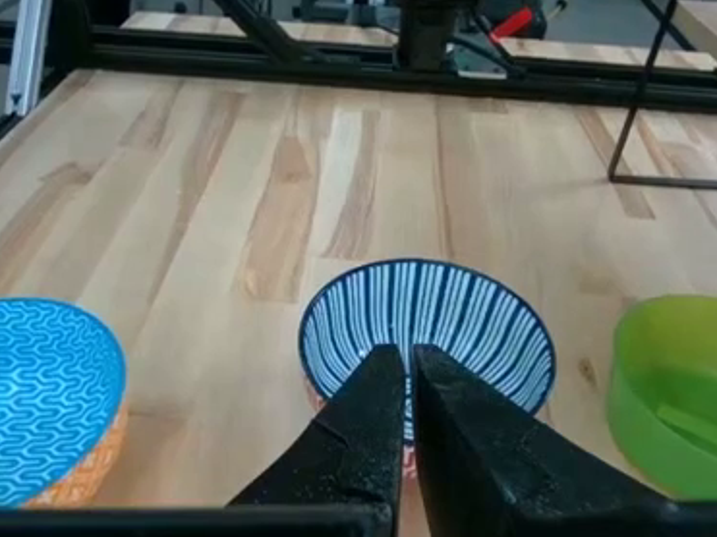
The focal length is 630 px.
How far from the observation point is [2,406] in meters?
0.296

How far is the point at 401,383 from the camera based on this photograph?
0.088 metres

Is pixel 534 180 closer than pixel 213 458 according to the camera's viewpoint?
No

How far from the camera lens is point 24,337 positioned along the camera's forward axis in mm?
300

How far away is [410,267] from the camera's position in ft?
1.096

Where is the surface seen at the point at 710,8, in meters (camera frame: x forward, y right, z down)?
(0.428, 0.241, -0.178)

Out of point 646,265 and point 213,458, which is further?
point 646,265

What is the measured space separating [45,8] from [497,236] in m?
0.475

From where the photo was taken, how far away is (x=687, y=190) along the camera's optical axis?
523 millimetres

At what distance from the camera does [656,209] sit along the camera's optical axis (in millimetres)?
498

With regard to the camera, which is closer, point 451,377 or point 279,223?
point 451,377

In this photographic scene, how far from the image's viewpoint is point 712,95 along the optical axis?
65.0 cm

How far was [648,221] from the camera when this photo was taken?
482 millimetres

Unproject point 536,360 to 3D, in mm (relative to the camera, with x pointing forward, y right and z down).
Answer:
(286, 81, 42)

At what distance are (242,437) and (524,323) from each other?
0.485ft

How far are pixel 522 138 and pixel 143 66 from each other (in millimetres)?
390

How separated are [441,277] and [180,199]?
0.232m

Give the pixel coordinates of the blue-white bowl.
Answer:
(424, 333)
